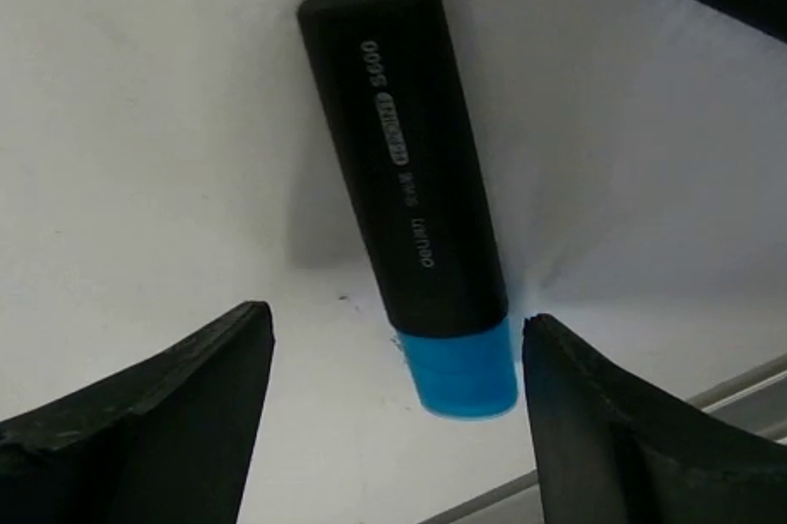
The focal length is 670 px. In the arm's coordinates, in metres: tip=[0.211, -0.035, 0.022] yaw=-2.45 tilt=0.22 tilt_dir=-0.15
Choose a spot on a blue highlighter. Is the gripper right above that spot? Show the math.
Blue highlighter: at (377, 40)
Spot straight below the gripper: (393, 322)
Offset right in the image ≈ 0.000 m
Offset up in the image ≈ 0.065 m
Image right, in the arm's axes = (cos(yaw), sin(yaw)) = (cos(-2.45), sin(-2.45)) = (-0.770, -0.638)
Image up, in the arm's axes = (-sin(yaw), cos(yaw)) = (0.638, -0.770)
Move = offset right × image right + offset up × image up = 0.000 × (-0.770, -0.638) + 0.065 × (0.638, -0.770) = (0.041, -0.050) m
New position = tip + move = (0.211, -0.035) + (0.041, -0.050) = (0.252, -0.085) m
Distance to move = √(0.041² + (-0.050)²) = 0.065 m
Lined up (within 0.02 m)? 0.065 ≥ 0.02, so no
